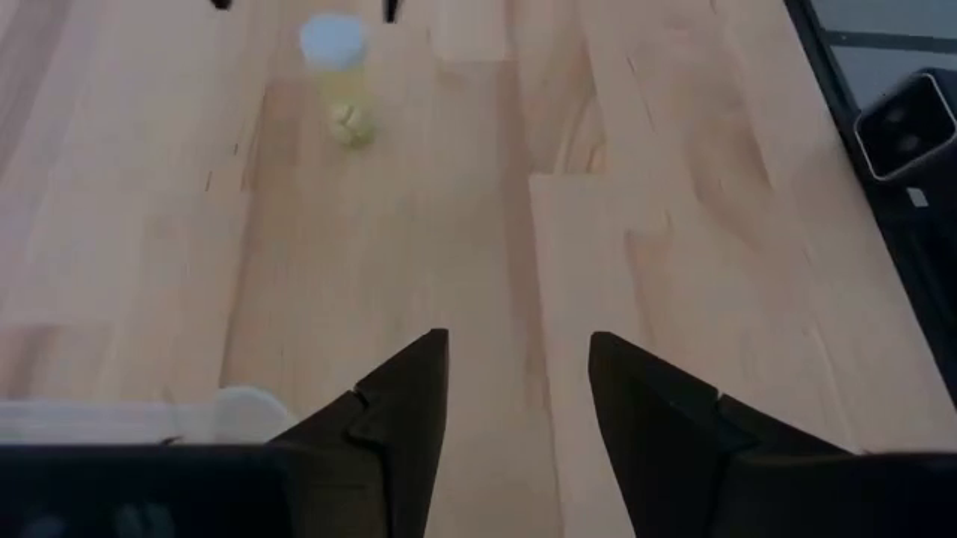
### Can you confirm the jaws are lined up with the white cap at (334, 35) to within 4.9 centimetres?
No

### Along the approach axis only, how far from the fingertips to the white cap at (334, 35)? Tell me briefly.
Looks like 12.3 centimetres.

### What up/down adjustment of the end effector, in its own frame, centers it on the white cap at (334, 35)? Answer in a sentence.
You'd move 8.1 centimetres up.

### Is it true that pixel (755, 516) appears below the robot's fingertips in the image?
Yes.

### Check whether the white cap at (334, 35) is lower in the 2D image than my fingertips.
No.

